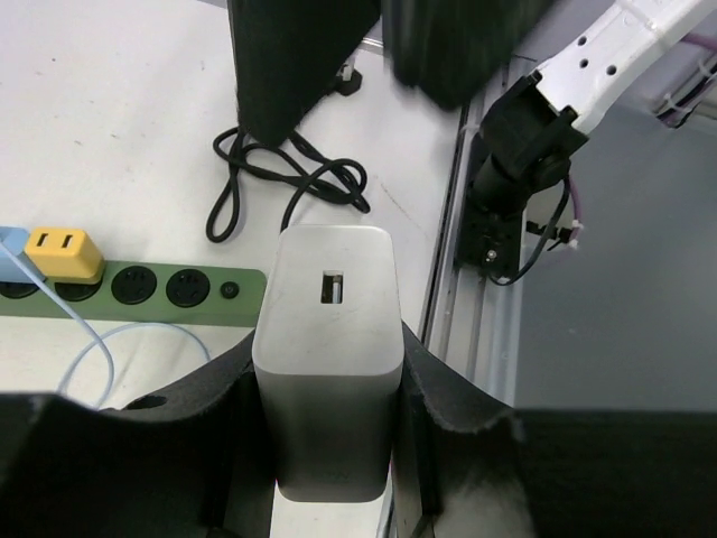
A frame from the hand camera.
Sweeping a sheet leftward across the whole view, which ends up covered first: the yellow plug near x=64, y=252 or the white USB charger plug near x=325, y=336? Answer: the white USB charger plug
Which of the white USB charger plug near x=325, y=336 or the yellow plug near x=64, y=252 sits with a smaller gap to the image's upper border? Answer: the yellow plug
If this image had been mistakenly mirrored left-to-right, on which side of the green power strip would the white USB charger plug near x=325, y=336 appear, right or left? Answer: left
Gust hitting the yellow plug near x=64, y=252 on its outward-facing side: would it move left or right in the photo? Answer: right
